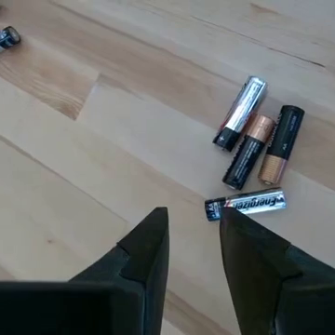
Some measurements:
Question: distance left right from fingers to the silver-and-black battery at pixel 246,204? Round it. Tell me briefly.
Answer: 4 cm right, more or less.

Question: If we only count the gripper's forward direction, how far is the silver-and-black battery at pixel 246,204 from the fingertips? Round it. Tell me briefly.
Answer: 7 cm forward.

